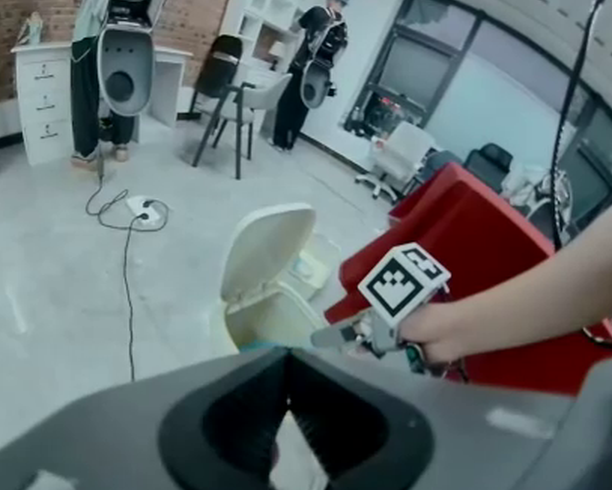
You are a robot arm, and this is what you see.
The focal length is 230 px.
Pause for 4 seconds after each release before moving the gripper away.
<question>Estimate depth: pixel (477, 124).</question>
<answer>Approximately 2.23 m.</answer>
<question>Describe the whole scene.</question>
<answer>This is an indoor room with a pale, shiny floor, white furniture, several chairs and a brick wall at the back. A hand holds a gripper device with a black-and-white marker cube near an open pale container, beside a large red object. Two people stand in the background with grey devices in front of them.</answer>
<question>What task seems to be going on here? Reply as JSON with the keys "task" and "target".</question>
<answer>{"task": "using a hand-held gripper at an open container, perhaps to put something in or handle its lid", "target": "pale container with a hinged lid"}</answer>
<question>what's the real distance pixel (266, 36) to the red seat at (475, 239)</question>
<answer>Looks like 3.14 m.</answer>
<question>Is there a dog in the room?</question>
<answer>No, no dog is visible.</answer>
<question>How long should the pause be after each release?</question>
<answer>4 seconds</answer>
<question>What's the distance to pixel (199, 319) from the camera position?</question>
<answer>The camera is 0.77 m from pixel (199, 319).</answer>
